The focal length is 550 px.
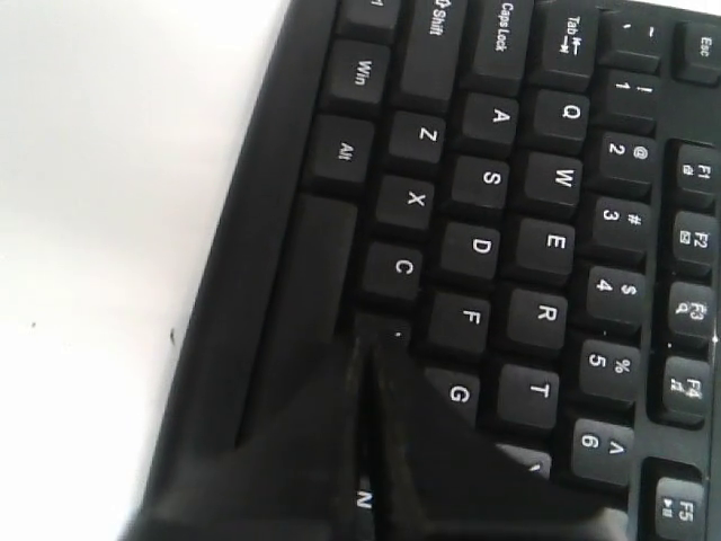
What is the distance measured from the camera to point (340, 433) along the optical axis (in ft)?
0.25

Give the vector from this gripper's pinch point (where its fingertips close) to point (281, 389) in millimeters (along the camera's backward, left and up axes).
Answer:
(-20, 21, -2)

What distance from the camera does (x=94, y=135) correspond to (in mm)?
173

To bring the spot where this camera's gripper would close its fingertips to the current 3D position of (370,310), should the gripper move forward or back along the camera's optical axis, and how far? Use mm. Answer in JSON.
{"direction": "forward", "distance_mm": 25}

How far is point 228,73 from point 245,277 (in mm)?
70

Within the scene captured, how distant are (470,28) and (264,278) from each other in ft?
0.31

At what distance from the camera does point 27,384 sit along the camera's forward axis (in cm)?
15.7

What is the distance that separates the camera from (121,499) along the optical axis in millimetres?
151

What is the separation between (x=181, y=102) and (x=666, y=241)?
0.15 metres

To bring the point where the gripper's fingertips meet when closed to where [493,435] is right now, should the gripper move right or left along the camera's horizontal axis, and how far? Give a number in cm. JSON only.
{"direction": "right", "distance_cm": 3.1}

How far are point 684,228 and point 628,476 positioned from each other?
0.07 metres

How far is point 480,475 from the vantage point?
64 mm

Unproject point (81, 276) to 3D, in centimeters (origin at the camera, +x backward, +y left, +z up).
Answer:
(-16.4, 8.1, -0.8)

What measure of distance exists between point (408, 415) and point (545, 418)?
2.74 inches

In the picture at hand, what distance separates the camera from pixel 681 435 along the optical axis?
140 mm

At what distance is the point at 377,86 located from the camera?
0.520ft

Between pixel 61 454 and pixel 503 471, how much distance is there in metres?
0.14

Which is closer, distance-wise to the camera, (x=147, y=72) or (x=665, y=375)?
(x=665, y=375)

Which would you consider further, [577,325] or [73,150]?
[73,150]

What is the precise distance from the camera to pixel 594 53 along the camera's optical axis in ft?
0.53

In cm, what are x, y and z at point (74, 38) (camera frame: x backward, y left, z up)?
(-17.9, 9.1, 6.7)

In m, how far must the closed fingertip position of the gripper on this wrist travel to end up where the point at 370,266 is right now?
0.04

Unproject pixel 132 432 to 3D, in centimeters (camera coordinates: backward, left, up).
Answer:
(-15.5, 6.3, -5.1)

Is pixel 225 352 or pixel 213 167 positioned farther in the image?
pixel 213 167

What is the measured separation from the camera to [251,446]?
7.2 cm
